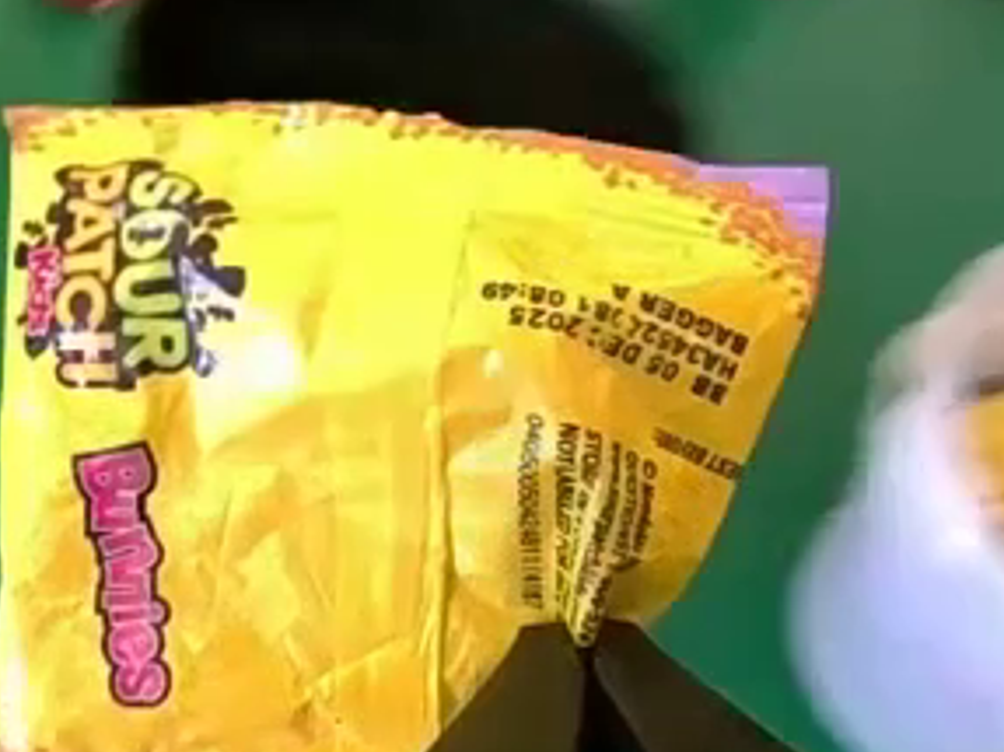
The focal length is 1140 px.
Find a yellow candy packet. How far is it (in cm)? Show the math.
Pixel: (400, 341)
Endpoints: (1, 472), (721, 508)
Size in the image = sqrt((721 - 1)**2 + (508 - 472)**2) = 721 px
Real size ~ 6.9 cm
Depth = focal length * real size / size in the image = 1140 * 6.9 / 721 = 10.9 cm
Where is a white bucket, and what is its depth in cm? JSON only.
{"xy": [970, 687], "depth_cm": 26.7}
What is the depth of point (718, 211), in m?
0.104
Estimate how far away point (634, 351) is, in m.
0.102
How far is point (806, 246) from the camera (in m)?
0.104
